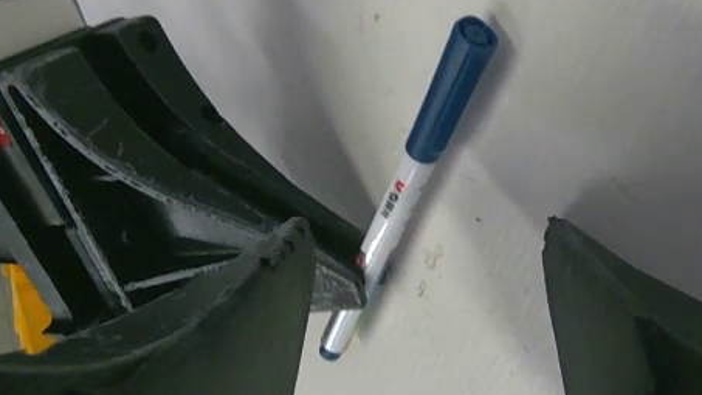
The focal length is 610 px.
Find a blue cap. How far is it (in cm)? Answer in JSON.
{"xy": [473, 42], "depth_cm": 15.1}
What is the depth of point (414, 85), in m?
0.190
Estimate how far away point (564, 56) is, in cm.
14.3
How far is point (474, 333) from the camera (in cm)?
18.1
